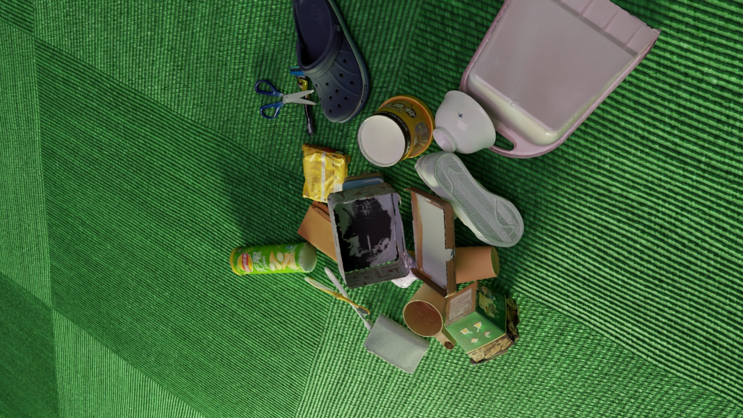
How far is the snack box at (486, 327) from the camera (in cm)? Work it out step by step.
Opposite edges: (477, 281), (477, 363)
Actual span across the view ≈ 15.6 cm
Apparent span = 363 - 281 = 82 px
Focal length ≈ 530 px
Distance from the camera = focal length × actual span / apparent span = 530 × 15.6 / 82 = 100.8 cm
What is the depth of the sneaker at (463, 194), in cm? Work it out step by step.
Opposite edges: (426, 154), (516, 244)
Actual span across the view ≈ 22.6 cm
Apparent span = √((516 - 426)² + (244 - 154)²) = 127 px
Distance from the camera = focal length × actual span / apparent span = 530 × 22.6 / 127 = 94.3 cm
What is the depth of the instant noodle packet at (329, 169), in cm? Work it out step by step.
Opposite edges: (326, 147), (326, 202)
Actual span across the view ≈ 11.6 cm
Apparent span = 202 - 147 = 55 px
Distance from the camera = focal length × actual span / apparent span = 530 × 11.6 / 55 = 111.8 cm
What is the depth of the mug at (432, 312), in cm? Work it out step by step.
Opposite edges: (405, 305), (455, 342)
Actual span across the view ≈ 12.7 cm
Apparent span = √((455 - 405)² + (342 - 305)²) = 62 px
Distance from the camera = focal length × actual span / apparent span = 530 × 12.7 / 62 = 108.6 cm
